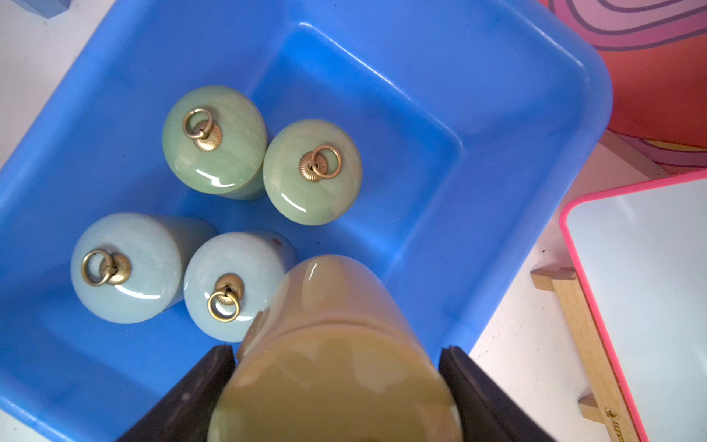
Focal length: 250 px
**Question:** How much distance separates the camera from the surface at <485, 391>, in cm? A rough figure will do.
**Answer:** The surface at <485, 391> lies at roughly 7 centimetres from the camera.

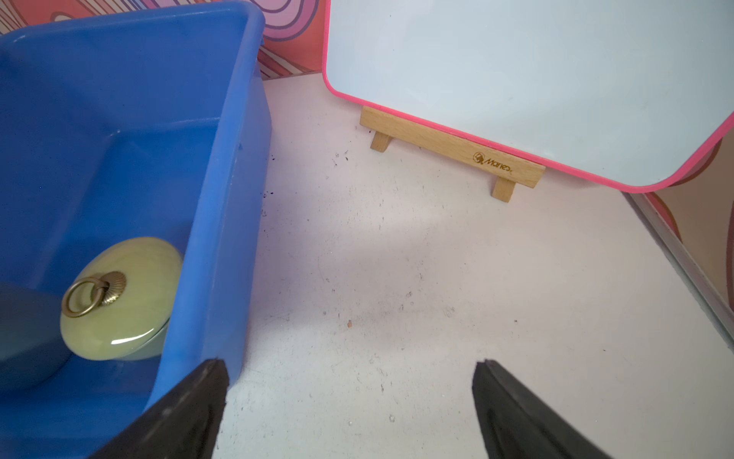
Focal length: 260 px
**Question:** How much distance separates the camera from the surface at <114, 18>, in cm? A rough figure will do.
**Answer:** The surface at <114, 18> lies at roughly 30 centimetres from the camera.

